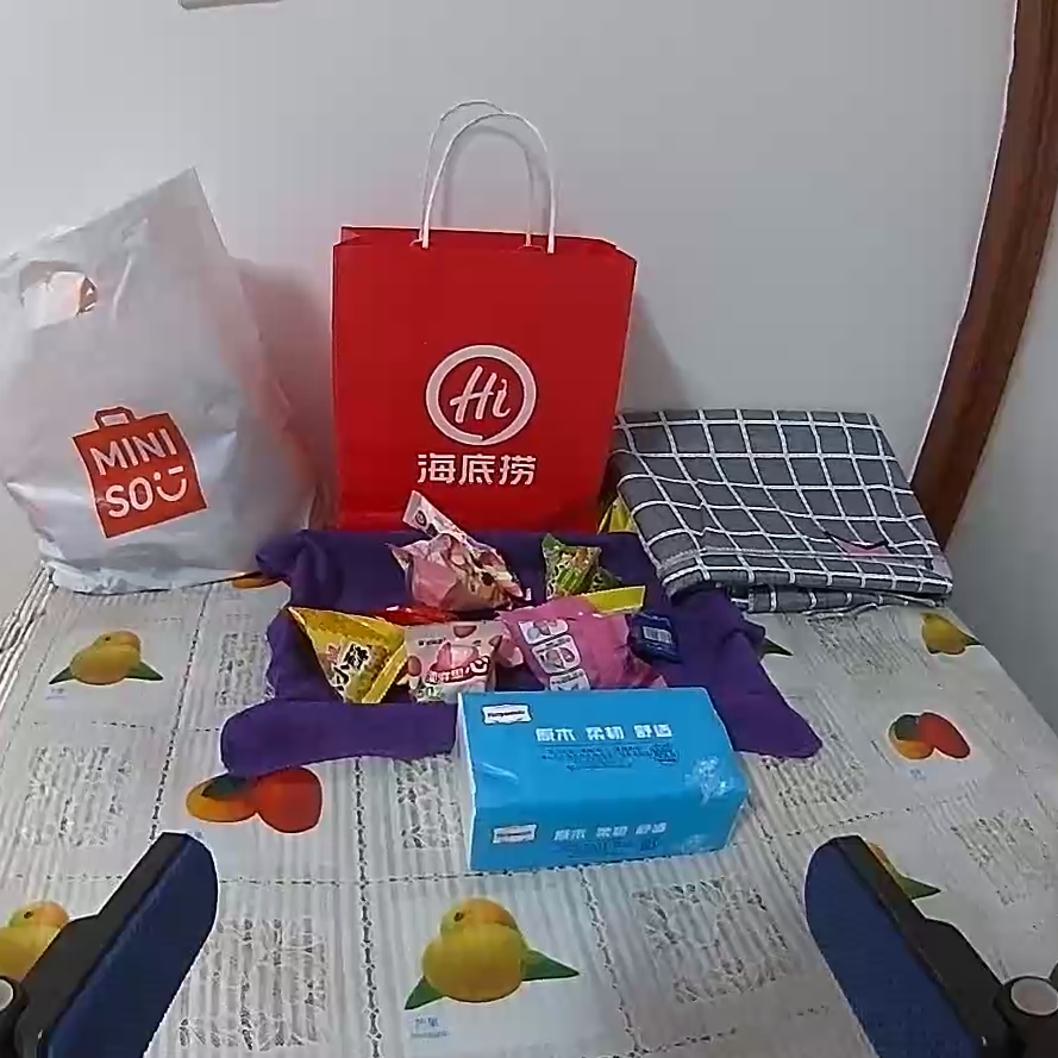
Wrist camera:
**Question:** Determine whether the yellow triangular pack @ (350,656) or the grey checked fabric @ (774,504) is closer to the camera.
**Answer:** The yellow triangular pack, I think.

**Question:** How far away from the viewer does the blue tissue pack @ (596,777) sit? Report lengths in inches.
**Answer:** Roughly 15.0 in from the viewpoint.

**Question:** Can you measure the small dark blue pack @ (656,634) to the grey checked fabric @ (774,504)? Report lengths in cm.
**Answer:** approx 22.3 cm

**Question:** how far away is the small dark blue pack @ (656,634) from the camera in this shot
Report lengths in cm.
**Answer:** The small dark blue pack @ (656,634) sits about 55.6 cm away.

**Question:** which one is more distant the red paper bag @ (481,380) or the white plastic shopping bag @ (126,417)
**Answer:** The red paper bag is more distant.

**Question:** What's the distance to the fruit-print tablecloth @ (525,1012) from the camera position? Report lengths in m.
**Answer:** Somewhere near 0.326 m.

